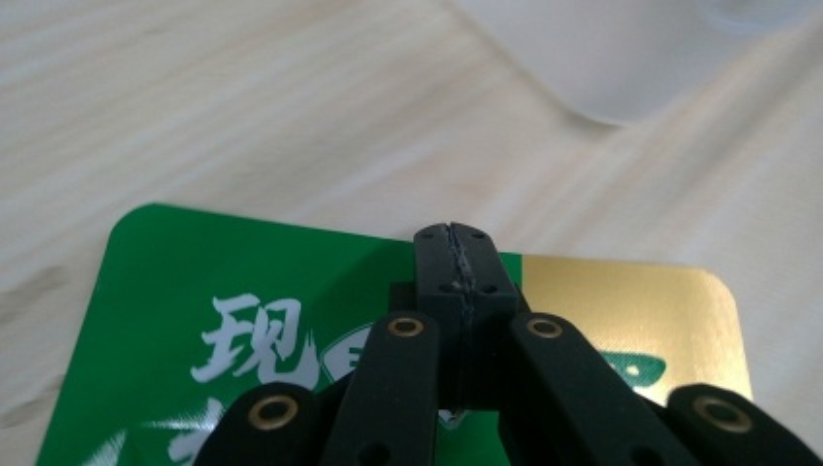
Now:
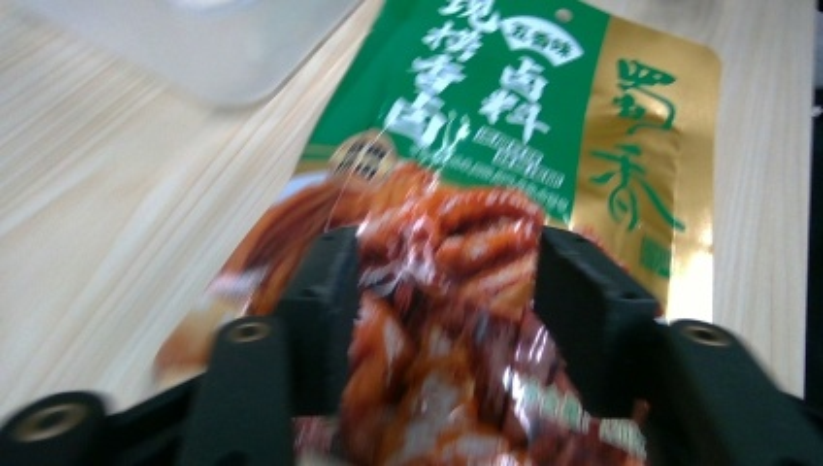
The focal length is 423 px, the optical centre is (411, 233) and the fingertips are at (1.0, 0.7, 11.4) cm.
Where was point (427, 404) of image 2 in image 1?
out of view
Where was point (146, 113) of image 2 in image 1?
[492, 97]
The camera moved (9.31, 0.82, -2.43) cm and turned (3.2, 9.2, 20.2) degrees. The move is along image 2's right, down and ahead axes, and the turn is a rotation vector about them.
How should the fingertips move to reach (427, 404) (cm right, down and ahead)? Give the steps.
Match in image 1: out of view, so can't triangulate
Depth by eye ≈ 12.2 cm
Right of the camera = (x - centre x) × depth / focal length = (427 - 411) × 12.2 / 423 = 0.5 cm
Down from the camera = (y - centre y) × depth / focal length = (404 - 233) × 12.2 / 423 = 4.9 cm
Offset = (right, down, depth) - fingertips = (0.5, 4.9, 12.2) - (1.0, 0.7, 11.4) = (-0.5, 4.2, 0.8) cm
Would the fingertips close on that exact spot? no
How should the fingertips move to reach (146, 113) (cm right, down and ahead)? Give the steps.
Match in image 1: (492, 97)
Lens distortion: small
Corrected for the turn = (492, 97) rotated by (-3.2, -9.2, -20.2) degrees = (377, 116)
Disparity in x = 377 - 146 = 231 px
Pixels from centre = 377 - 411 = -34 px
Depth = (focal length × move right - pixels from centre × move ahead) / disparity = (423 × 9.31 - (-34) × (-2.43)) / 231 = (3938.13 - 82.62) / 231 = 3855.51 / 231 = 16.7 cm
Right of the camera ≈ -10.6 cm
Down from the camera ≈ -4.8 cm
Offset = (right, down, depth) - fingertips = (-10.6, -4.8, 16.7) - (1.0, 0.7, 11.4) = (-11.6, -5.5, 5.3) cm
Would the fingertips close on that exact spot? no
